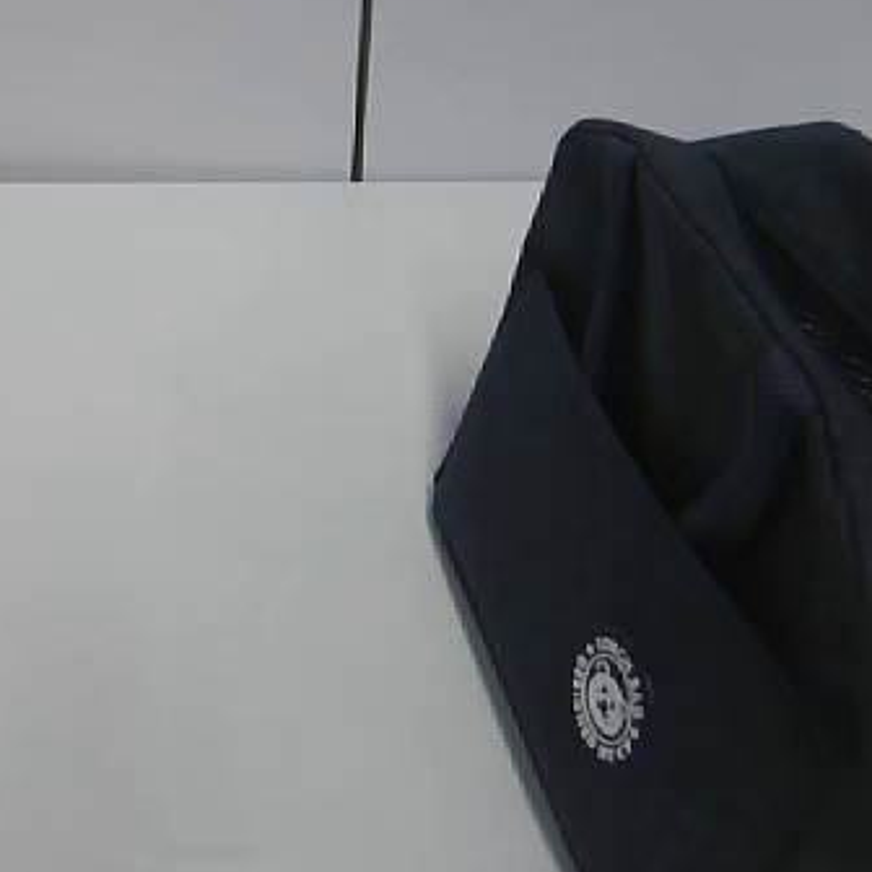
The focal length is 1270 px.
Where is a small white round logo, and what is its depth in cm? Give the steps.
Location: (608, 712)
Edges: (596, 639), (619, 762)
Size in pixels = √((619 − 596)² + (762 − 639)²) = 125 px
Physical size ≈ 3.8 cm
Distance from the camera = focal length × physical size / size in pixels = 1270 × 3.8 / 125 = 38.6 cm
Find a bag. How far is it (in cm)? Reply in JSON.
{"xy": [782, 486], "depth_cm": 33.2}
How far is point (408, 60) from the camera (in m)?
0.73
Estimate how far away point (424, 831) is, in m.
0.44
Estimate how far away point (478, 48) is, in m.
0.73
